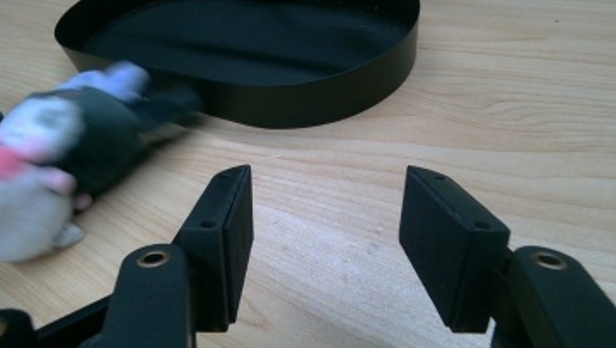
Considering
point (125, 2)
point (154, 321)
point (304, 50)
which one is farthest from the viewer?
point (125, 2)

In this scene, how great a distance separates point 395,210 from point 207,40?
0.704 ft

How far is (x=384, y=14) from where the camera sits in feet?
0.908

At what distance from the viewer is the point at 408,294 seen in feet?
0.456

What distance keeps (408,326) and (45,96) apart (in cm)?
19.2

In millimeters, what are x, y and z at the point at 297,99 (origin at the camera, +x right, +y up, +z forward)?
(-5, 39, 197)

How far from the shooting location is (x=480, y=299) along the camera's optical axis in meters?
0.076

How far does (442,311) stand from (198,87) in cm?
18.1

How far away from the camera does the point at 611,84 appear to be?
0.659 ft

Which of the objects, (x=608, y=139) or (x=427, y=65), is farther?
(x=427, y=65)

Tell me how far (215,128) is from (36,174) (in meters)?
0.095

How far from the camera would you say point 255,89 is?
196mm

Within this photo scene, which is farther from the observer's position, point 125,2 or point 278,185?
point 125,2

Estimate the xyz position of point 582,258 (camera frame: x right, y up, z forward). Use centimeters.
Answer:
(10.2, -3.2, 13.9)

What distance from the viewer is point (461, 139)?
0.189 meters

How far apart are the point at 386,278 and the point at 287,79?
150mm

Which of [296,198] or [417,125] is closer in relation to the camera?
[296,198]

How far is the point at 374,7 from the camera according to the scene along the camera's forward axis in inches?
11.20

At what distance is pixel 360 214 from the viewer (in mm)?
167

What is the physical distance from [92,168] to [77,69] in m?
0.143

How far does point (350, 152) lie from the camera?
0.193 metres

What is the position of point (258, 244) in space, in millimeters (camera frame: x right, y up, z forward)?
(-22, -31, 163)

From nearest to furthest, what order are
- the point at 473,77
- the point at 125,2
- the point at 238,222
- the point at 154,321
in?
the point at 154,321
the point at 238,222
the point at 473,77
the point at 125,2
